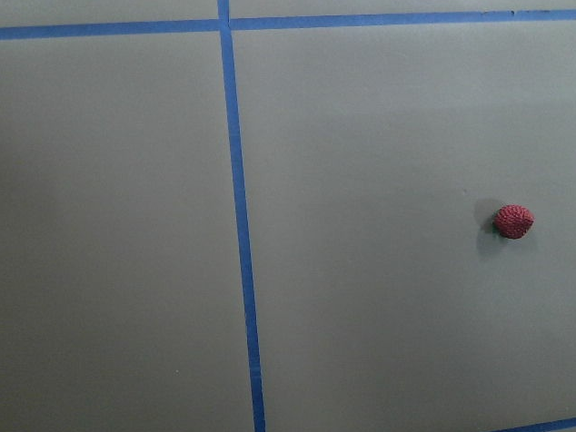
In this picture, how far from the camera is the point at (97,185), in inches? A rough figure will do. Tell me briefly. Seen from the camera, the point at (97,185) lies at a depth of 14in.
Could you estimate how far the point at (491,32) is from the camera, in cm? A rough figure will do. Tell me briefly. The point at (491,32) sits 38cm from the camera.
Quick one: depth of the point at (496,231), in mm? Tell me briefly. The distance between the lens and the point at (496,231) is 392mm.
